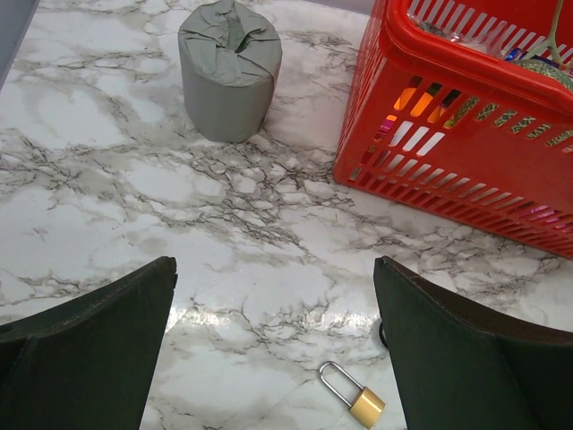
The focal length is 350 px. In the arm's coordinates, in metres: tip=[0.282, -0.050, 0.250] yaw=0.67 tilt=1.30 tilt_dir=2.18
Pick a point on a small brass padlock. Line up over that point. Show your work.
Small brass padlock: at (367, 408)
Where the gripper would land: (233, 328)
Gap right in the image ≈ 0.136 m
Gap up in the image ≈ -0.075 m
Image right, in the arm's axes = (cos(yaw), sin(yaw)) = (cos(0.67), sin(0.67)) = (0.784, 0.621)
Image up, in the arm's axes = (-sin(yaw), cos(yaw)) = (-0.621, 0.784)
Move = gap right × image right + gap up × image up = 0.136 × (0.784, 0.621) + (-0.075) × (-0.621, 0.784) = (0.153, 0.026) m
Goal = tip + move = (0.282, -0.050) + (0.153, 0.026) = (0.435, -0.024) m
Distance to move = √(0.153² + 0.026²) = 0.155 m
Lined up before moving (within 0.02 m)? 0.155 ≥ 0.02, so no
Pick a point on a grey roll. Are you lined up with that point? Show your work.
Grey roll: at (229, 45)
Where the gripper would land: (233, 328)
Gap right in the image ≈ -0.029 m
Gap up in the image ≈ 0.266 m
Image right, in the arm's axes = (cos(yaw), sin(yaw)) = (cos(0.67), sin(0.67)) = (0.784, 0.621)
Image up, in the arm's axes = (-sin(yaw), cos(yaw)) = (-0.621, 0.784)
Move = gap right × image right + gap up × image up = -0.029 × (0.784, 0.621) + 0.266 × (-0.621, 0.784) = (-0.188, 0.191) m
Goal = tip + move = (0.282, -0.050) + (-0.188, 0.191) = (0.094, 0.141) m
Distance to move = √((-0.188)² + 0.191²) = 0.268 m
Lined up (within 0.02 m)? 0.268 ≥ 0.02, so no
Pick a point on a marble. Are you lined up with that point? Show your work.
Marble: at (112, 183)
Where the gripper would land: (233, 328)
Gap right in the image ≈ -0.143 m
Gap up in the image ≈ 0.151 m
Image right, in the arm's axes = (cos(yaw), sin(yaw)) = (cos(0.67), sin(0.67)) = (0.784, 0.621)
Image up, in the arm's axes = (-sin(yaw), cos(yaw)) = (-0.621, 0.784)
Move = gap right × image right + gap up × image up = -0.143 × (0.784, 0.621) + 0.151 × (-0.621, 0.784) = (-0.206, 0.030) m
Goal = tip + move = (0.282, -0.050) + (-0.206, 0.030) = (0.076, -0.020) m
Distance to move = √((-0.206)² + 0.030²) = 0.208 m
Lined up (within 0.02 m)? 0.208 ≥ 0.02, so no
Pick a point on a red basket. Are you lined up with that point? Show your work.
Red basket: at (482, 175)
Where the gripper would land: (233, 328)
Gap right in the image ≈ 0.229 m
Gap up in the image ≈ 0.138 m
Image right, in the arm's axes = (cos(yaw), sin(yaw)) = (cos(0.67), sin(0.67)) = (0.784, 0.621)
Image up, in the arm's axes = (-sin(yaw), cos(yaw)) = (-0.621, 0.784)
Move = gap right × image right + gap up × image up = 0.229 × (0.784, 0.621) + 0.138 × (-0.621, 0.784) = (0.094, 0.250) m
Goal = tip + move = (0.282, -0.050) + (0.094, 0.250) = (0.376, 0.200) m
Distance to move = √(0.094² + 0.250²) = 0.267 m
Lined up (within 0.02 m)? 0.267 ≥ 0.02, so no
